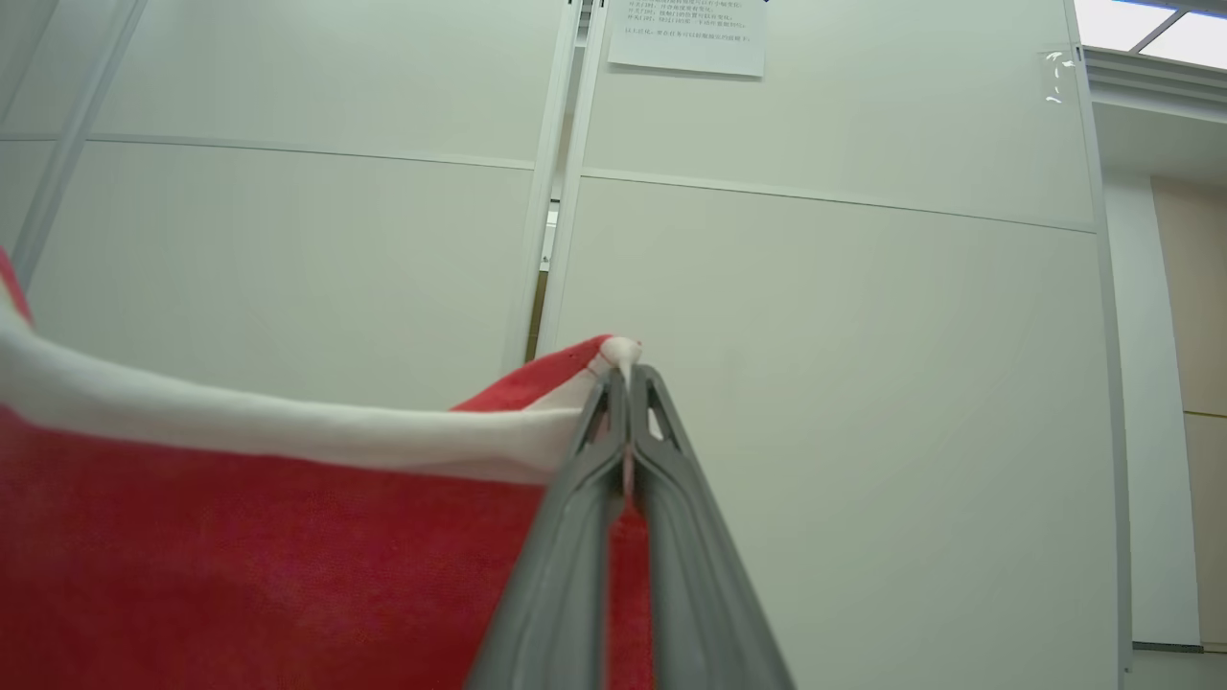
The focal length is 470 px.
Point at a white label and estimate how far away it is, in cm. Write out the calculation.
Pixel: (675, 34)
Edges: (613, 35), (764, 38)
Size in pixels = √((764 - 613)² + (38 - 35)²) = 151 px
Actual size ≈ 32.2 cm
Distance from the camera = focal length · actual size / size in pixels = 470 · 32.2 / 151 = 100.2 cm
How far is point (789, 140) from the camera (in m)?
0.937
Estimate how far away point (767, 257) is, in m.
0.875
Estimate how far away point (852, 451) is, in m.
0.780
